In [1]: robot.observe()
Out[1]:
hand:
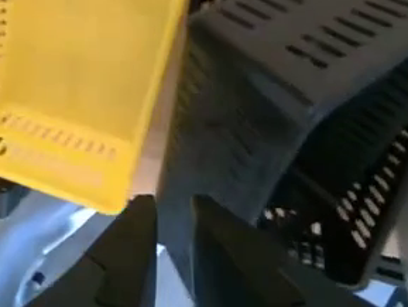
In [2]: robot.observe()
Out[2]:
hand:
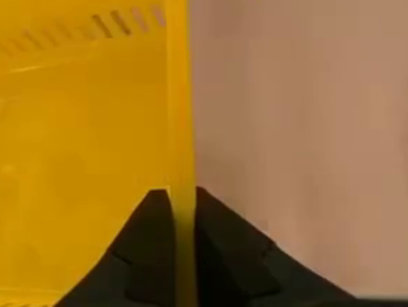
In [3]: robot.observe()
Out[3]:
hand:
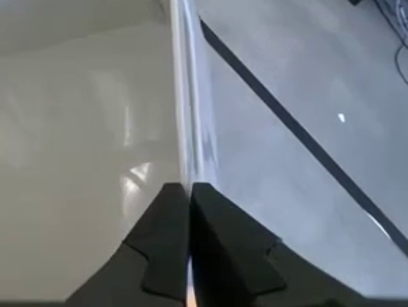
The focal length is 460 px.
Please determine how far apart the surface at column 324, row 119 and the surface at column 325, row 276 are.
approx 1761 millimeters
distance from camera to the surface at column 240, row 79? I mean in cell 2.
407 millimeters from the camera.
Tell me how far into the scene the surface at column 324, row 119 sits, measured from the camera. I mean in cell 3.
Looks like 1774 millimeters.
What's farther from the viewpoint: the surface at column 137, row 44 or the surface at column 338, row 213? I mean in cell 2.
I'd go with the surface at column 338, row 213.
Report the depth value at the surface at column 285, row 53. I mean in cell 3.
It's 1867 millimeters away.
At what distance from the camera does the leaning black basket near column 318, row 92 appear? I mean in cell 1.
The leaning black basket near column 318, row 92 sits about 113 millimeters away.
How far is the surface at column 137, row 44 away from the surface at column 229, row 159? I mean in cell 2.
About 222 millimeters.
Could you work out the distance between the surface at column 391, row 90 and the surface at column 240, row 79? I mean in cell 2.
Somewhere around 122 millimeters.
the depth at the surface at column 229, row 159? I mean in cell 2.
I'd estimate 400 millimeters.
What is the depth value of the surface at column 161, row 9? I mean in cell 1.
Roughly 257 millimeters.
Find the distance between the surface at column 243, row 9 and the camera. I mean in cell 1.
I'd say 144 millimeters.
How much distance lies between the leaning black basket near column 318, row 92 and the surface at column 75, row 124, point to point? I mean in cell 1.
I get 208 millimeters.
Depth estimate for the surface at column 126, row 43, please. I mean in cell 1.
It's roughly 267 millimeters from the lens.
